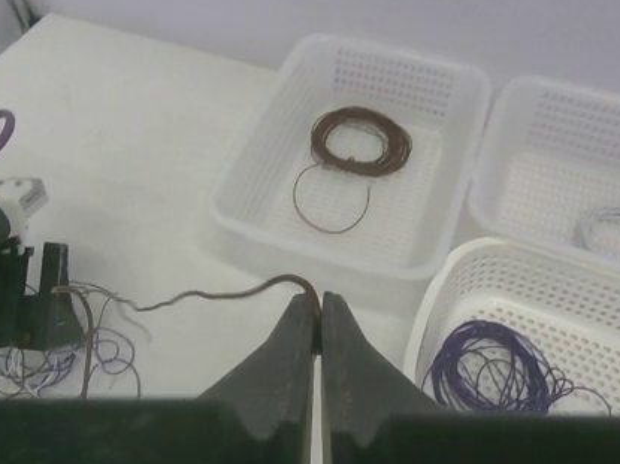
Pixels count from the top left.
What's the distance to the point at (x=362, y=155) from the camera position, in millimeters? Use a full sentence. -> Looking through the camera, the point at (x=362, y=155) is about 805 mm away.
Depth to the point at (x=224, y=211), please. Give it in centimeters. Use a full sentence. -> The distance from the camera to the point at (x=224, y=211) is 65.3 cm.
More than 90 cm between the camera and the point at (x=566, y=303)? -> No
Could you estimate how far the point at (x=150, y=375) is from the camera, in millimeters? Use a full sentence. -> In this image, the depth of the point at (x=150, y=375) is roughly 624 mm.
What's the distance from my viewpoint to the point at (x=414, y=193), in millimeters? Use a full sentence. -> The z-distance from the camera to the point at (x=414, y=193) is 763 mm.
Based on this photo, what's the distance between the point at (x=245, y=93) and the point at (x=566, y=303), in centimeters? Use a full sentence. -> Measured point to point, the point at (x=245, y=93) and the point at (x=566, y=303) are 54.6 cm apart.
